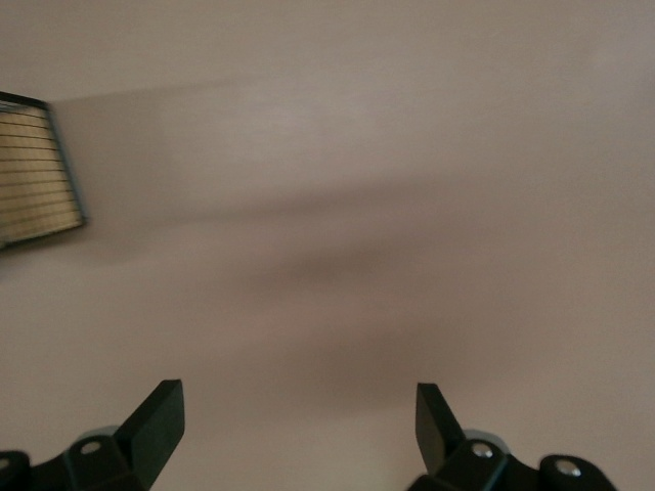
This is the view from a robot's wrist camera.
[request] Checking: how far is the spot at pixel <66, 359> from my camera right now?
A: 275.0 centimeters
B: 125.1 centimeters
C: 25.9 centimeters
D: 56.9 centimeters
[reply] D
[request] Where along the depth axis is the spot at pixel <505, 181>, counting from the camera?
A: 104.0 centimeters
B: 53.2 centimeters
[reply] B
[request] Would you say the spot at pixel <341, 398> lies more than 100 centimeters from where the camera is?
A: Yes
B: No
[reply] B
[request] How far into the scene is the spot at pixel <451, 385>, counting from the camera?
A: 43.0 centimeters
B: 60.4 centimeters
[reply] B
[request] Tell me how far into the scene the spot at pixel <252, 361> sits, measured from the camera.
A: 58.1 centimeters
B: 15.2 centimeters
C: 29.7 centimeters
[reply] A
